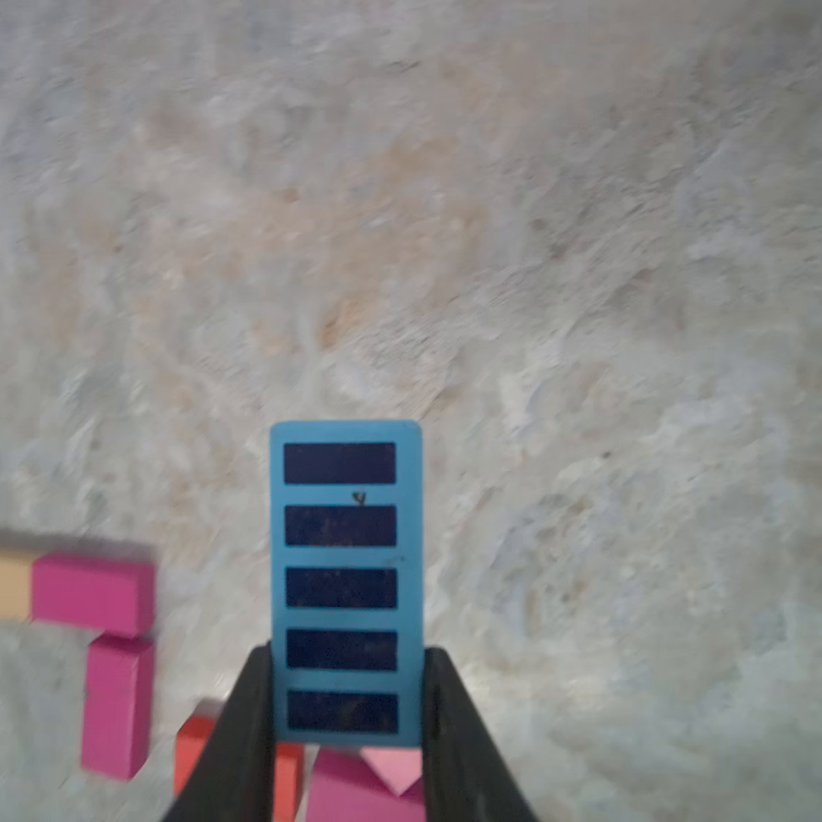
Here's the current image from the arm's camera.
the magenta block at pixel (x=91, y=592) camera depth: 229 millimetres
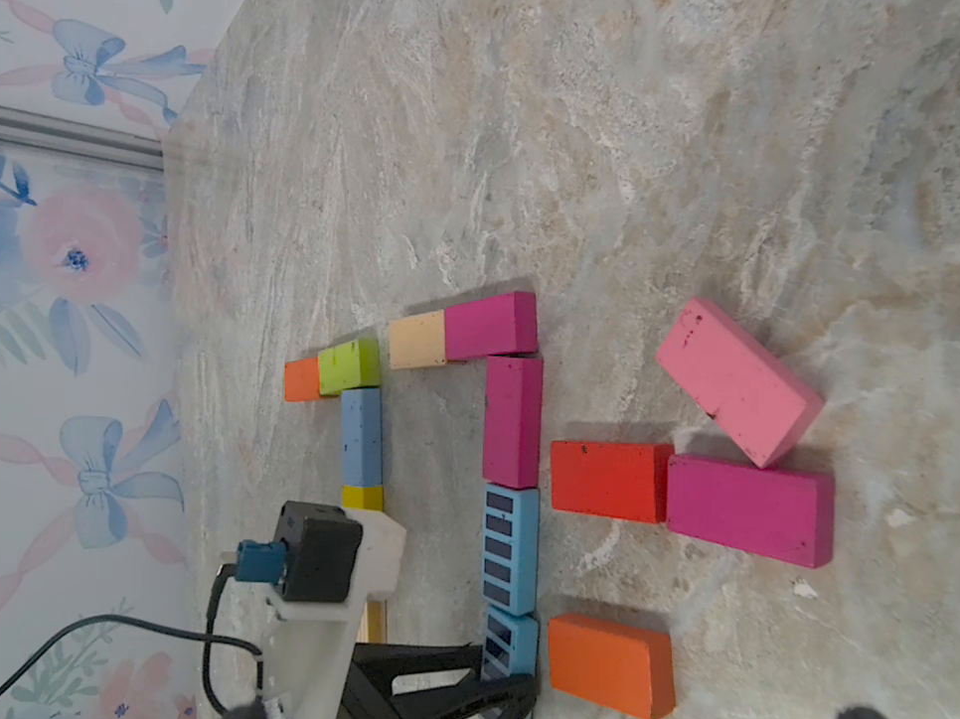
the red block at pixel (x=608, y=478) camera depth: 291 millimetres
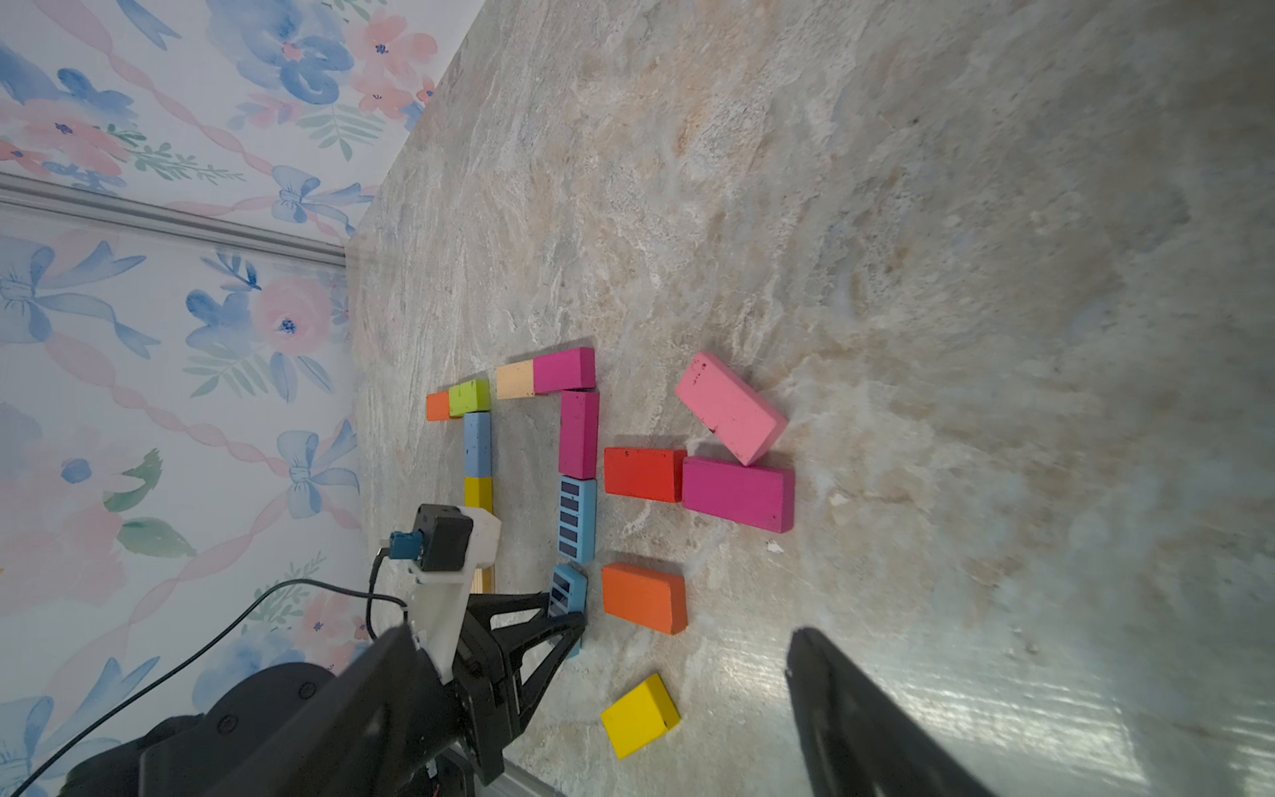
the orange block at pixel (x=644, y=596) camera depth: 288 millimetres
